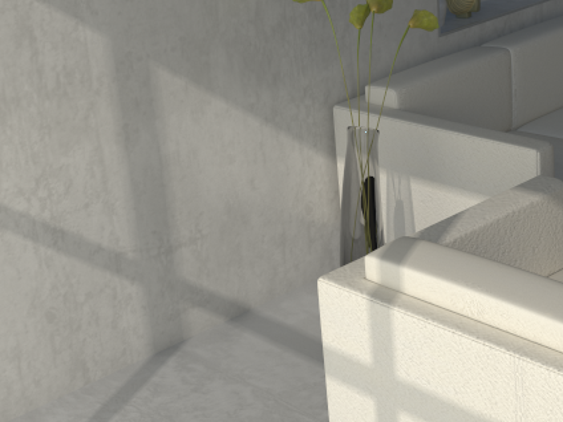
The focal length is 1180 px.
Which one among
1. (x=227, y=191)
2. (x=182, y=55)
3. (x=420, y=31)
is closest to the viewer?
(x=182, y=55)

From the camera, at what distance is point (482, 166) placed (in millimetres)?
3432

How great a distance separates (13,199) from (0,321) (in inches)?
13.6

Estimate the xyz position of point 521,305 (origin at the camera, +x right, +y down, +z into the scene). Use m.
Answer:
(0.45, 0.18, 2.30)

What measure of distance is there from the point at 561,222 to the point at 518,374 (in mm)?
886

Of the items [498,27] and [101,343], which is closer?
[101,343]

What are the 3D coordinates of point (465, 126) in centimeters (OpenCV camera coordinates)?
(54, -25, 351)

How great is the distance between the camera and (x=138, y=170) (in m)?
3.41

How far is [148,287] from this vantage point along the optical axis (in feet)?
11.6

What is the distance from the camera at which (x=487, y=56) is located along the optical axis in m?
3.99

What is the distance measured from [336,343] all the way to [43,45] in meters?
1.15

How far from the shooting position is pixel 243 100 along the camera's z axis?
362cm

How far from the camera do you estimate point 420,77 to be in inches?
150

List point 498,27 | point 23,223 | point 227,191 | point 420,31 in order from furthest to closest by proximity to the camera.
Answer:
point 498,27 → point 420,31 → point 227,191 → point 23,223

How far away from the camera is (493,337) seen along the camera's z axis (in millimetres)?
2312

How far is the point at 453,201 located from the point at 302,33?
2.32 ft

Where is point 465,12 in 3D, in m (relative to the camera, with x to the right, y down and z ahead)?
(0.67, -0.73, 4.35)

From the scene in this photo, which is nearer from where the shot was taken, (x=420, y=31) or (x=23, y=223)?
(x=23, y=223)

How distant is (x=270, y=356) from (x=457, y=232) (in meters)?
0.94

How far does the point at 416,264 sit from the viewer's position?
2502 millimetres

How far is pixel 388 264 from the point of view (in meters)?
2.53

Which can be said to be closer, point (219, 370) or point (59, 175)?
point (59, 175)

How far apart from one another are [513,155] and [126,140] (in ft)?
3.56
